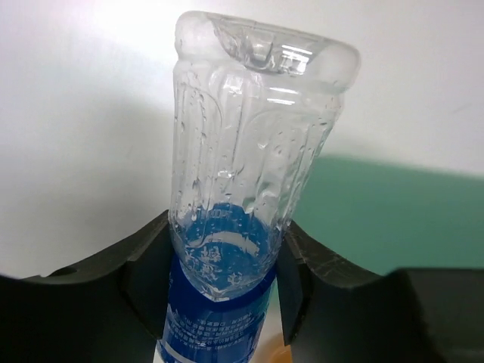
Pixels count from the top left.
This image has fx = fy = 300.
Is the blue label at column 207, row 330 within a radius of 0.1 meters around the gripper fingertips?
Yes
